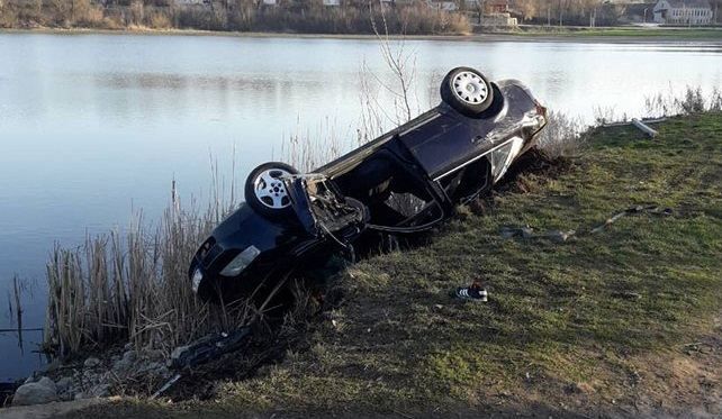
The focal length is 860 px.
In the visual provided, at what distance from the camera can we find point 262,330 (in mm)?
6293

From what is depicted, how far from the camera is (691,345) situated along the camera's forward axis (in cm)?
504

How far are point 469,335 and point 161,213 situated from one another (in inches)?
262

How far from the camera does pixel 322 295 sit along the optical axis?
255 inches

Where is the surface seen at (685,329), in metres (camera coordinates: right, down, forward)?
(1.97, 0.73, 5.23)

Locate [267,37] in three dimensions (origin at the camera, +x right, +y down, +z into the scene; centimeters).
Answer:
(-511, -936, 4688)

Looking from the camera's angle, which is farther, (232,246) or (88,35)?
(88,35)

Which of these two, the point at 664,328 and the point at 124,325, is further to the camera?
the point at 124,325

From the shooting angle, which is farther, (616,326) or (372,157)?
(372,157)

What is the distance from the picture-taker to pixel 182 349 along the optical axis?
6.23 meters

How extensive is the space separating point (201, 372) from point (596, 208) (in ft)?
13.7

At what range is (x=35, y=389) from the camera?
19.9 feet

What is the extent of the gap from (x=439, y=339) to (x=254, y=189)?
2111 mm

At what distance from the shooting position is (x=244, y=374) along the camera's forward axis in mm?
5164

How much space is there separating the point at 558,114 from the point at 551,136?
2777 mm

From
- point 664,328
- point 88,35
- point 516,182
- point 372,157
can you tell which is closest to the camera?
point 664,328

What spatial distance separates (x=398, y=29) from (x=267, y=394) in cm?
3889

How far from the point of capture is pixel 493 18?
5766 cm

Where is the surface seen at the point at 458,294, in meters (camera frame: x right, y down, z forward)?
(0.65, 0.57, 5.73)

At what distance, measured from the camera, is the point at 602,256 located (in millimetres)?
6547

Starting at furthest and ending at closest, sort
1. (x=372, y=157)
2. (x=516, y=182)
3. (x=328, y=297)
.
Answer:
(x=516, y=182), (x=372, y=157), (x=328, y=297)

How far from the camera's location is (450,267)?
21.1 ft

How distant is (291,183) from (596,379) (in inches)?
110
